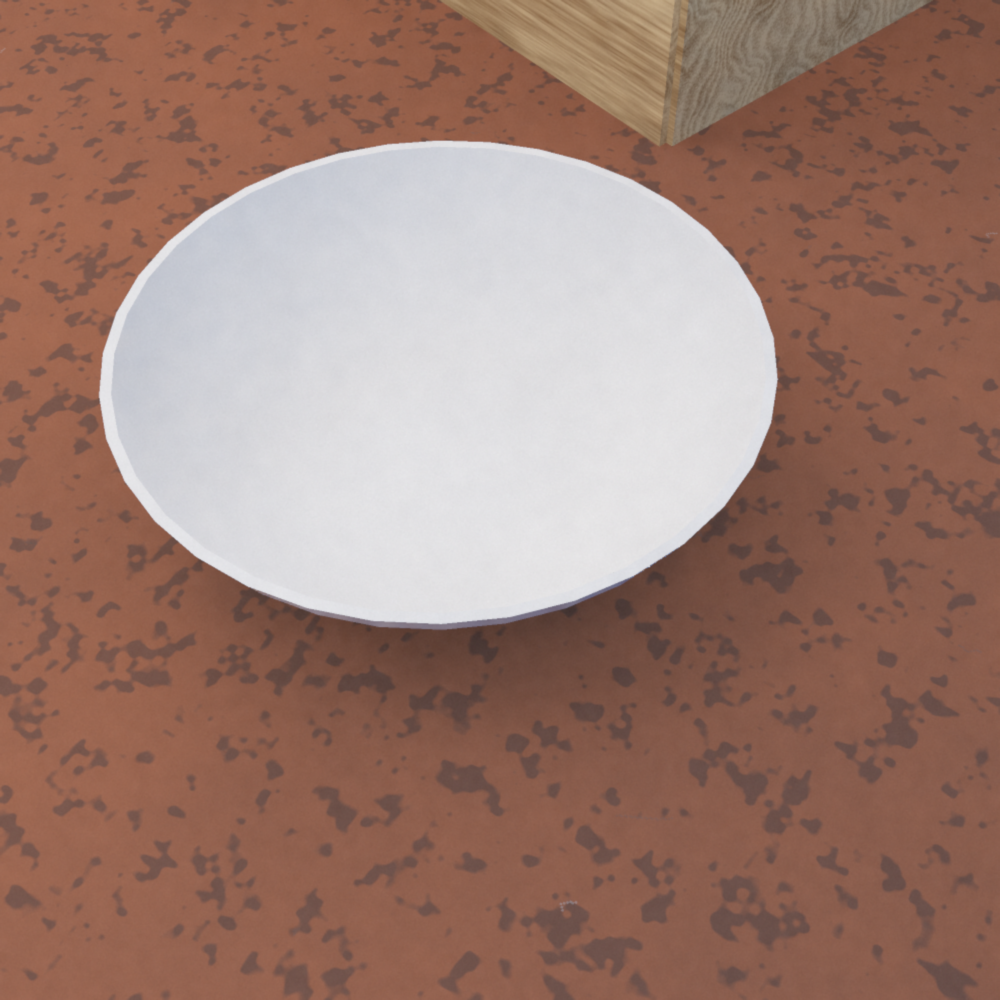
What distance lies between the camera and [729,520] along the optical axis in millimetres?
393

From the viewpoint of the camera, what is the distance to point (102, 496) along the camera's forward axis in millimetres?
399

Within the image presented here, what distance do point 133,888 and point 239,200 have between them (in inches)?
7.99

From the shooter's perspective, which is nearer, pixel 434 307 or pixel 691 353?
pixel 691 353

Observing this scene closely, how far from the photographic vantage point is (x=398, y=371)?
1.393 feet

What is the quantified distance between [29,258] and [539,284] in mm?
172

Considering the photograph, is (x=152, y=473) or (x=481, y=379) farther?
(x=481, y=379)

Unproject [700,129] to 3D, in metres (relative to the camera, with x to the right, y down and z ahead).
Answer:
(0.073, -0.135, 0.507)

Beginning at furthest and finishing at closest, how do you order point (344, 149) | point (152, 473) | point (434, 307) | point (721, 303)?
point (344, 149) → point (434, 307) → point (721, 303) → point (152, 473)

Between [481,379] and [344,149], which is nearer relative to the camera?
[481,379]

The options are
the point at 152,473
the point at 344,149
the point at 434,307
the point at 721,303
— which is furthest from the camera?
the point at 344,149

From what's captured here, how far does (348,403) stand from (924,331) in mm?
183

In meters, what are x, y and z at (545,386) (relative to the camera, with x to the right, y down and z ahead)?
(0.014, -0.034, 0.420)

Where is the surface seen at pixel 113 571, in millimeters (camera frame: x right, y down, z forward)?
(-106, 20, 382)

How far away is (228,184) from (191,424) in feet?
0.434

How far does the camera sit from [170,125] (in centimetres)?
51.0

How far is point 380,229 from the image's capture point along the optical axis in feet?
1.437

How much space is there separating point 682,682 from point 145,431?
0.157m

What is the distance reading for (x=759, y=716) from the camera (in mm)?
353

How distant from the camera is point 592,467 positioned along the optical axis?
15.73 inches

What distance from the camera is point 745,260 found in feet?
1.517

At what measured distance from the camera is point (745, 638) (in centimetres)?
36.8

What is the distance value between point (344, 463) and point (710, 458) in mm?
105
